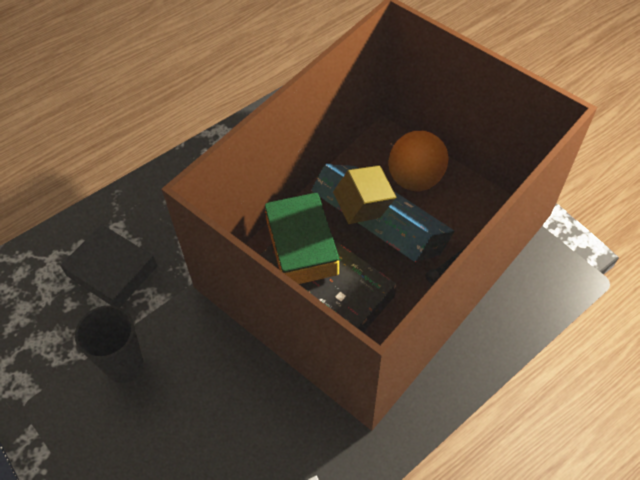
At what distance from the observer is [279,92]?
884 mm

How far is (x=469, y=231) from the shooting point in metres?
1.034

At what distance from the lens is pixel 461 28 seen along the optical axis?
2128mm

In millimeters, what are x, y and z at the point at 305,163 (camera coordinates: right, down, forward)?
(-20, -105, 1036)

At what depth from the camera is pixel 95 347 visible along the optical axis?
2.964 feet

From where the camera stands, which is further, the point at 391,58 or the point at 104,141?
the point at 104,141

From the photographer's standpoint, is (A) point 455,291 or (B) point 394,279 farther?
(B) point 394,279

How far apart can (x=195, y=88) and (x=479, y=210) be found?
1177 mm

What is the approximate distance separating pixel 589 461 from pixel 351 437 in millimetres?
792

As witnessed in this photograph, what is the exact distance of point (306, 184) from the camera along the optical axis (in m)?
1.077

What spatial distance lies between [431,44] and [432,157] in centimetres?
14.6

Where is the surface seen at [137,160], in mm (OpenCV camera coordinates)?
(-458, -200, 1895)

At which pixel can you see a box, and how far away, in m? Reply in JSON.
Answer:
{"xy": [395, 221], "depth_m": 0.940}

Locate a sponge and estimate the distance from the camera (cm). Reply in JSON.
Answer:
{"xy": [302, 238], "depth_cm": 93.4}

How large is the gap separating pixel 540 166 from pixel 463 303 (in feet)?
0.608

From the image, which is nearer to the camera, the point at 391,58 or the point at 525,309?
the point at 525,309

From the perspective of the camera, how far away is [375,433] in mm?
889

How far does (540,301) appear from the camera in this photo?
97.8 cm

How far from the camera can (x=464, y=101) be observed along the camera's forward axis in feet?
3.280
